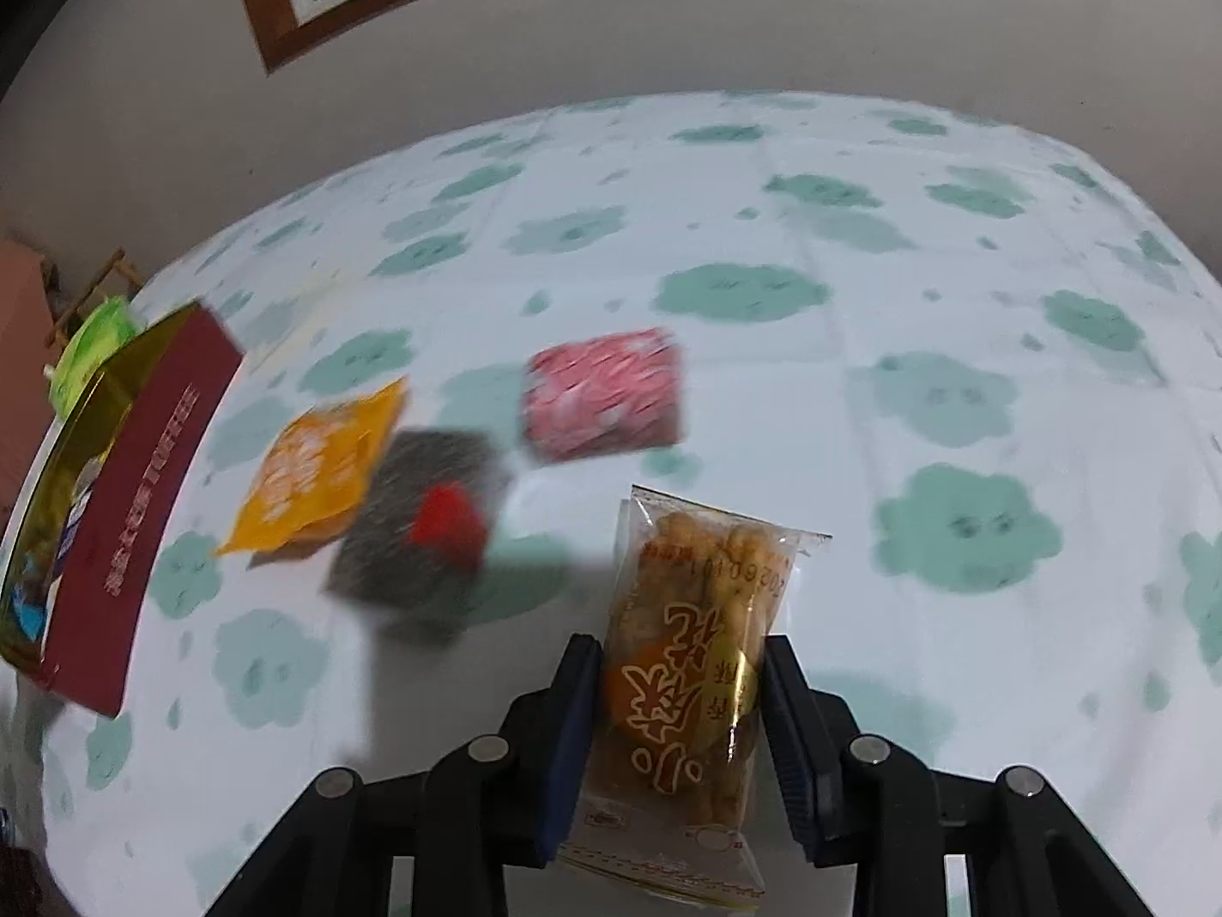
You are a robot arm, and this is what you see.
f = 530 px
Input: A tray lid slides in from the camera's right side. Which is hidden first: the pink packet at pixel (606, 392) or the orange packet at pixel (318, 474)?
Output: the pink packet
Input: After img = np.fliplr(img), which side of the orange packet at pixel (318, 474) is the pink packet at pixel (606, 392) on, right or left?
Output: left
